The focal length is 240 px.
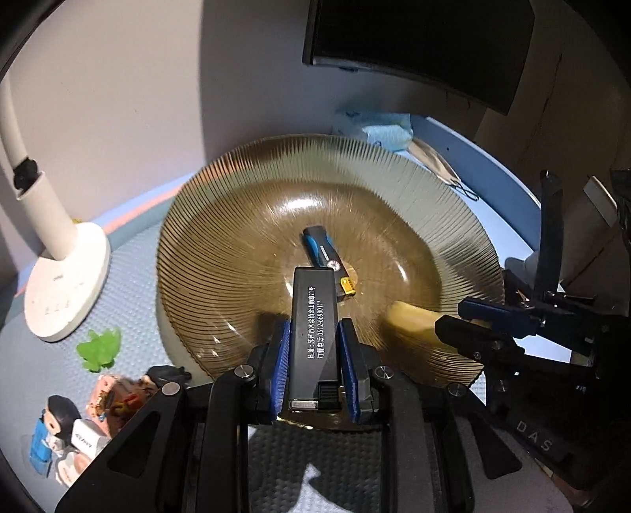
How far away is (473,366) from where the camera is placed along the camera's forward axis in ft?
0.38

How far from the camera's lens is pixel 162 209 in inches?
9.31

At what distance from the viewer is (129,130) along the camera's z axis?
19.3 centimetres

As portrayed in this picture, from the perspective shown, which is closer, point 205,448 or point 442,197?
point 205,448

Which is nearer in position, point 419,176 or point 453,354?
point 453,354

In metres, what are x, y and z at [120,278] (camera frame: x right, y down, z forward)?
(-0.190, 0.016, 0.183)

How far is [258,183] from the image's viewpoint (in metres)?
0.23

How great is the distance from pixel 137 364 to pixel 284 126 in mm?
367

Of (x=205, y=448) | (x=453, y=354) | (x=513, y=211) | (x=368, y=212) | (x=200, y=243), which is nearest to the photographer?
(x=205, y=448)

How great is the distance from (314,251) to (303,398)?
146mm

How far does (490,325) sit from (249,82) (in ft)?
1.19

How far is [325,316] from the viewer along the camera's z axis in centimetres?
11.3

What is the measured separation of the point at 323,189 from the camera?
26.5 centimetres

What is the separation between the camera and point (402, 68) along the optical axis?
0.754 feet

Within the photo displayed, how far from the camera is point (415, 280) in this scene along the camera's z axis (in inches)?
8.64

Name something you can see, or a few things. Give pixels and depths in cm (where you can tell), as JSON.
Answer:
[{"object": "green toy", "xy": [99, 349]}, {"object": "ribbed amber glass bowl", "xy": [236, 205]}, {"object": "black lighter", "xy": [314, 315], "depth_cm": 11.3}]

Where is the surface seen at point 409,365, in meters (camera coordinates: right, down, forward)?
(0.071, 0.075, 0.156)

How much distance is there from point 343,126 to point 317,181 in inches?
7.19
